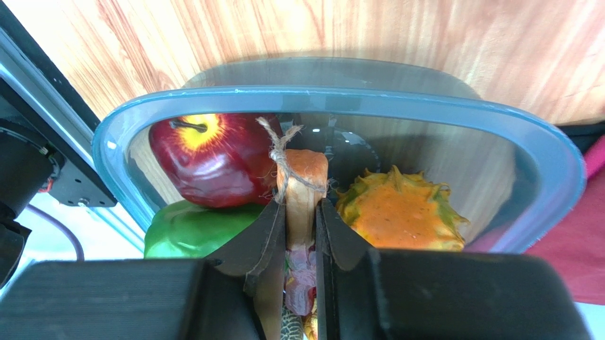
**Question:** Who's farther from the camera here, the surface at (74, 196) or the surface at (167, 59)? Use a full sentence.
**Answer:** Ranking the surface at (74, 196) and the surface at (167, 59) by depth, the farther comes out as the surface at (74, 196).

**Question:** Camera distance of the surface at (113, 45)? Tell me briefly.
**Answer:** The scene depth at the surface at (113, 45) is 19.5 centimetres.

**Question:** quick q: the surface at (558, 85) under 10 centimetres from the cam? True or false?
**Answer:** false

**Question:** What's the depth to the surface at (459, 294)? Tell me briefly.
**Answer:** The surface at (459, 294) sits 3.1 centimetres from the camera.

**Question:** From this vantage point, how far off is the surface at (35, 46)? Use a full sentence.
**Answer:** The surface at (35, 46) lies at roughly 21.5 centimetres from the camera.

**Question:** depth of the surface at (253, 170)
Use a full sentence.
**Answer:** The surface at (253, 170) appears at a camera distance of 16.1 centimetres.

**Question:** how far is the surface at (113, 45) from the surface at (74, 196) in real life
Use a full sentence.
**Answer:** The surface at (74, 196) and the surface at (113, 45) are 22.6 centimetres apart.

